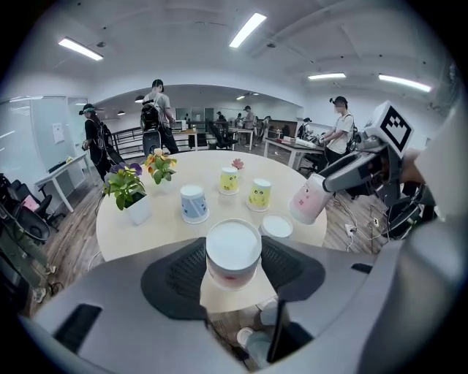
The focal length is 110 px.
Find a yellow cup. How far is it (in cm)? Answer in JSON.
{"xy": [228, 183], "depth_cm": 36.1}
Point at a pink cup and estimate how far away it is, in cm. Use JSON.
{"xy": [311, 199], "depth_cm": 17.0}
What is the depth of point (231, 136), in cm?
329.1
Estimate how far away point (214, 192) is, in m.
0.388
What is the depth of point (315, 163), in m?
2.254
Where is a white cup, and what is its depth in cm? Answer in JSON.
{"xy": [232, 240], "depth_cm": 9.2}
